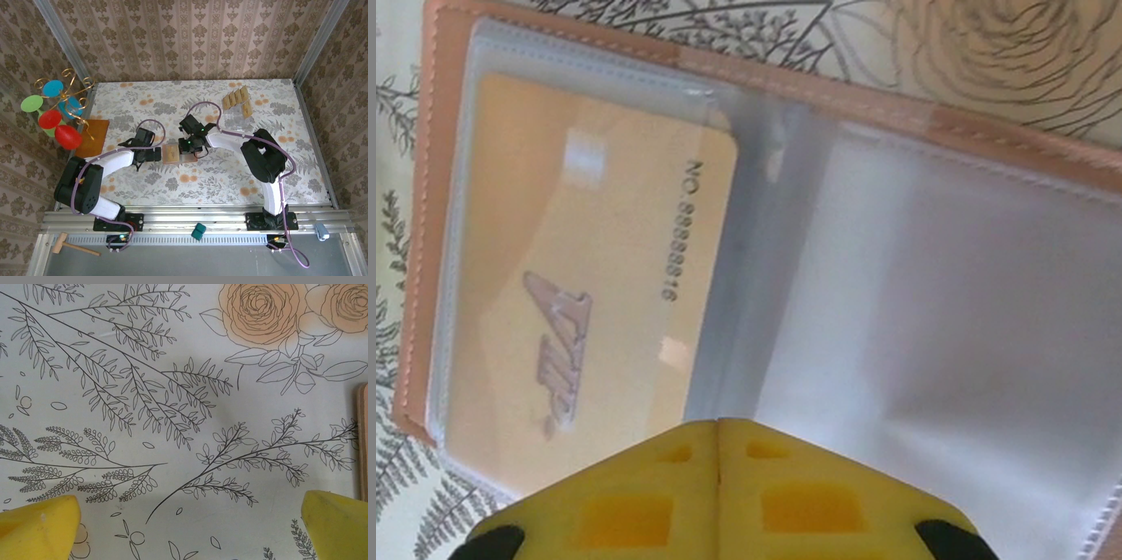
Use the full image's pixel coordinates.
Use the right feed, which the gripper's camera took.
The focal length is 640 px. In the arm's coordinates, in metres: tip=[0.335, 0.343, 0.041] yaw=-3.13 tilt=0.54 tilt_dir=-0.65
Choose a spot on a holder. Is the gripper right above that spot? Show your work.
Holder: pixel (996, 323)
Where the gripper would land: (775, 389)
Error right in the picture ≈ 0.036 m
Error up in the picture ≈ 0.017 m
Picture right, in the arm's axes = (cos(yaw), sin(yaw)) = (cos(-3.13), sin(-3.13)) = (-1.000, -0.012)
Picture up, in the arm's axes = (-sin(yaw), cos(yaw)) = (0.012, -1.000)
Move = error right × picture right + error up × picture up = 0.036 × (-1.000, -0.012) + 0.017 × (0.012, -1.000) = (-0.036, -0.017) m
New position = tip + move = (0.335, 0.343) + (-0.036, -0.017) = (0.299, 0.326) m
Length of the move = √((-0.036)² + (-0.017)²) = 0.040 m
Lined up (within 0.02 m)? 0.040 ≥ 0.02, so no
